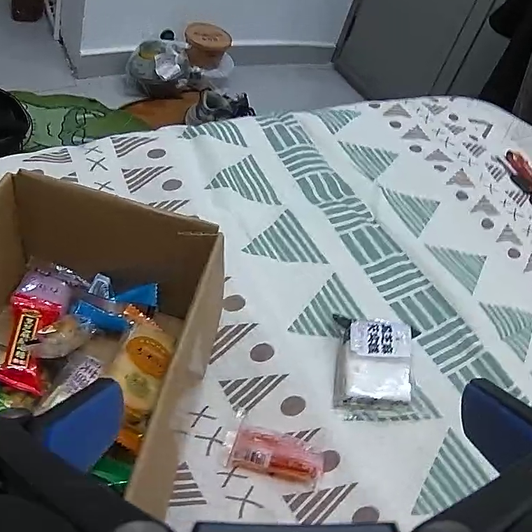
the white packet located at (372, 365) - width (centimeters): 6
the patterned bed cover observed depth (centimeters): 54
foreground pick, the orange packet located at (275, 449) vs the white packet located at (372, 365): orange packet
